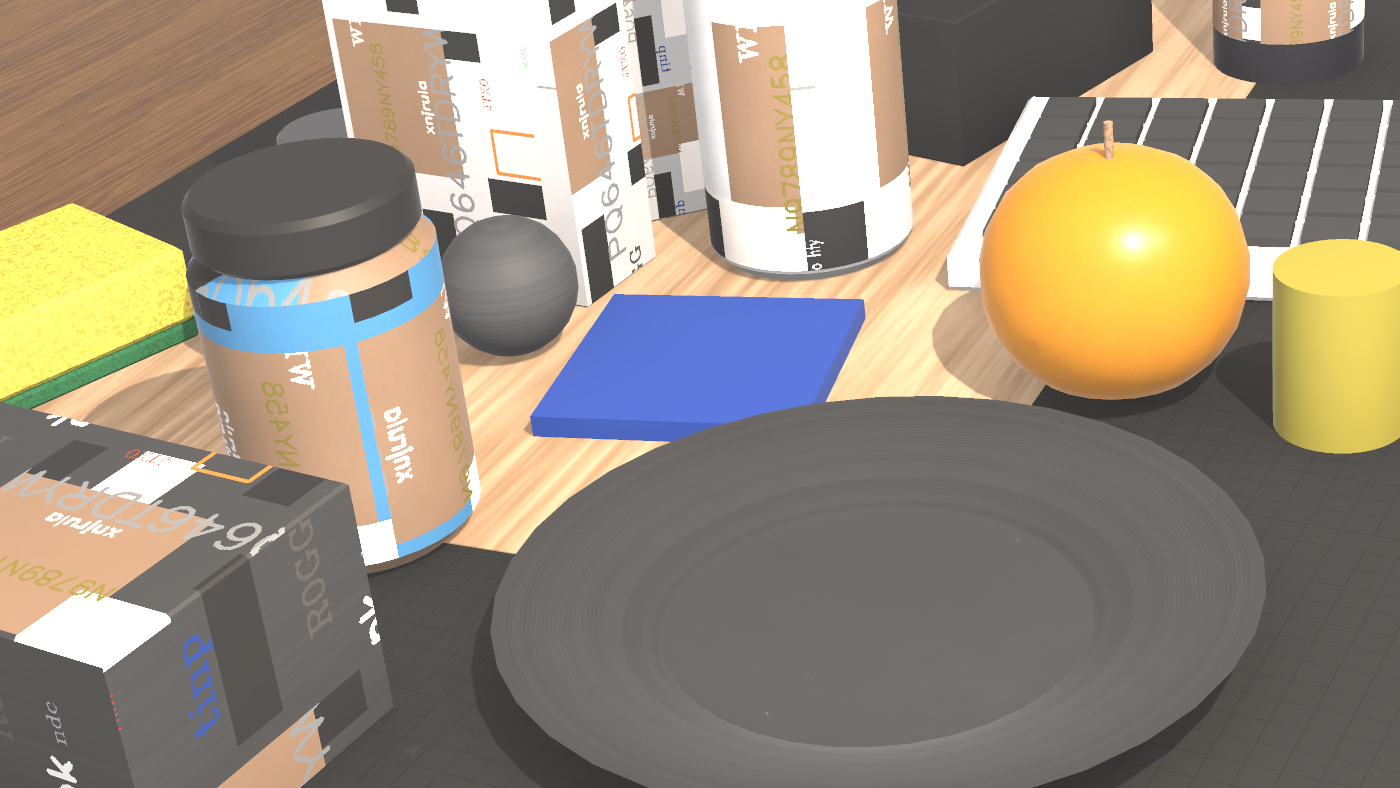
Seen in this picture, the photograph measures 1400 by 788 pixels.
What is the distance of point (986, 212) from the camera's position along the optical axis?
76.8 cm

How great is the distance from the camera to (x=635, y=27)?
795 millimetres

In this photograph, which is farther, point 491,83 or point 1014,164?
point 1014,164

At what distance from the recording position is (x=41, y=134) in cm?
305.9

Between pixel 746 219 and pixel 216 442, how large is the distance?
0.177 metres

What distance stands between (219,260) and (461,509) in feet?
0.311

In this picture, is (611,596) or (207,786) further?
(611,596)

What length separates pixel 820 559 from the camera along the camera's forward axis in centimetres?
61.5

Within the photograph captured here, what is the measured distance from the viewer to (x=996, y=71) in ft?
2.755

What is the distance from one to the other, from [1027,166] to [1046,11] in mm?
90

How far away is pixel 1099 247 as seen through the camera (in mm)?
639

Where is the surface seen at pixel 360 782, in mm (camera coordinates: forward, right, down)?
(559, -78, 89)

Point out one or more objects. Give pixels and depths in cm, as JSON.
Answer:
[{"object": "cylinder", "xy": [1337, 345], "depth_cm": 62.7}, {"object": "jar", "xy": [335, 334], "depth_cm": 60.3}]

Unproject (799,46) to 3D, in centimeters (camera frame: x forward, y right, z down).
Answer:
(73.2, 3.0, -10.4)

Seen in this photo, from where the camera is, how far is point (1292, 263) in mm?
640

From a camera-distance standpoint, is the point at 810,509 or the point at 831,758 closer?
the point at 831,758

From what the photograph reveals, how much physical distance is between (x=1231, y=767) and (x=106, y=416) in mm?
371

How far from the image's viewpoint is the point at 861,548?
61.7 cm
